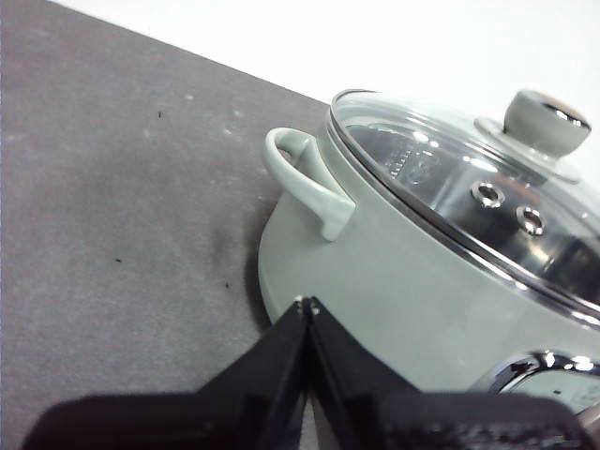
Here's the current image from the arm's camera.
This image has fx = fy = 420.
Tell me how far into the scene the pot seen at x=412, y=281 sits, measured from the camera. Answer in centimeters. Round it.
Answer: 19cm.
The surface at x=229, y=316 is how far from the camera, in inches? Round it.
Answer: 11in.
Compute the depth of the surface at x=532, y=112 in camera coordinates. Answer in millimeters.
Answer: 242mm.
